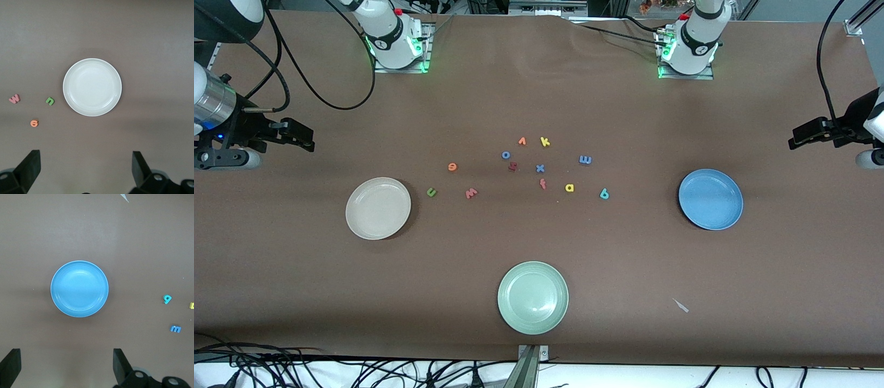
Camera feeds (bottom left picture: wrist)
| the blue plate at (79, 289) real width | 199 millimetres |
| distance from camera to the blue plate at (79, 289) | 554 millimetres |
